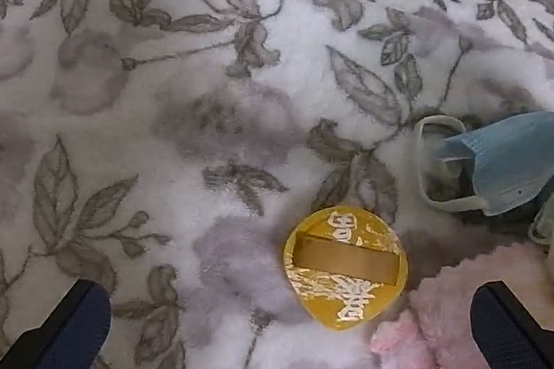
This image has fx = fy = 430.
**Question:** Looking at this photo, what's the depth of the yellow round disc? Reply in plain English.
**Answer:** Somewhere near 6.7 inches.

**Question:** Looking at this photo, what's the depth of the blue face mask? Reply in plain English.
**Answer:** Somewhere near 7.5 inches.

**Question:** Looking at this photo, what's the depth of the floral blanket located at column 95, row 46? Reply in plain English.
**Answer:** Somewhere near 8.7 inches.

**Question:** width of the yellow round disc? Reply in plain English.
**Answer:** The yellow round disc: about 2.0 inches.

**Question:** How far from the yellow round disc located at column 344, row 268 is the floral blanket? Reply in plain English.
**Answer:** I'd say 7.1 inches.

